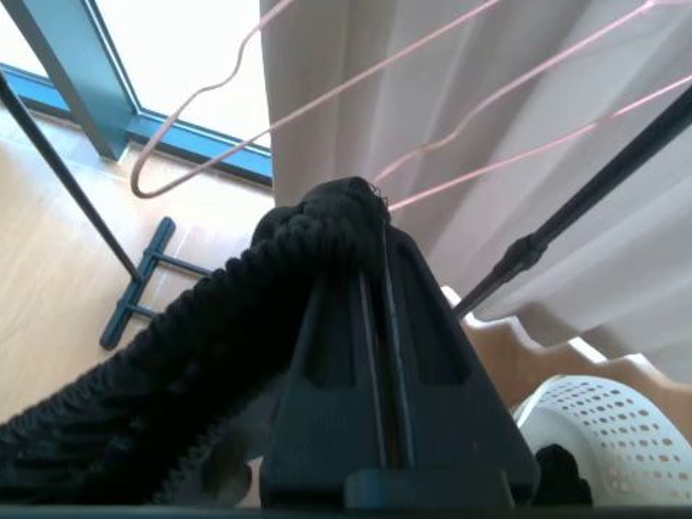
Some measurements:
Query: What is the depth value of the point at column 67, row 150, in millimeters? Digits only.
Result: 1444
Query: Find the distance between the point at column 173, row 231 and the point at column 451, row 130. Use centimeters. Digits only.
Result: 92.1
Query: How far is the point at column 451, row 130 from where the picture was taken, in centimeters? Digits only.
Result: 76.7
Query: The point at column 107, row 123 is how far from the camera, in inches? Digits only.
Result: 52.4
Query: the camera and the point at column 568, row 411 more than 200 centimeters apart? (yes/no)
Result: no
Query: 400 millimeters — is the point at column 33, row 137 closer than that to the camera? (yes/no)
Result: no
